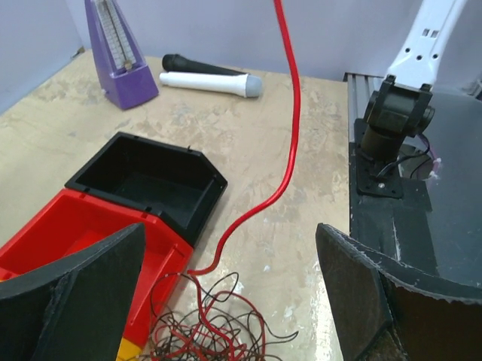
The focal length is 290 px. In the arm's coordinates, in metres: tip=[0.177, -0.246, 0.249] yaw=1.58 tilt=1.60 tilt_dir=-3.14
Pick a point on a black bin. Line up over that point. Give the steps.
Black bin: pixel (166, 180)
Going straight down, the gripper lands at: (238, 350)
Error right in the image ~ -0.119 m
Error up in the image ~ 0.251 m
Image right, in the arm's axes = (cos(yaw), sin(yaw)) = (cos(1.58), sin(1.58)) = (-0.009, 1.000)
Image up, in the arm's axes = (-sin(yaw), cos(yaw)) = (-1.000, -0.009)
Move = error right * image right + error up * image up = -0.119 * (-0.009, 1.000) + 0.251 * (-1.000, -0.009) = (-0.250, -0.121) m
Goal = tip + move = (0.177, -0.246) + (-0.250, -0.121) = (-0.073, -0.367) m
Distance to move = sqrt((-0.250)**2 + (-0.121)**2) = 0.278 m
Lined up before moving (within 0.02 m)? 0.278 >= 0.02, so no
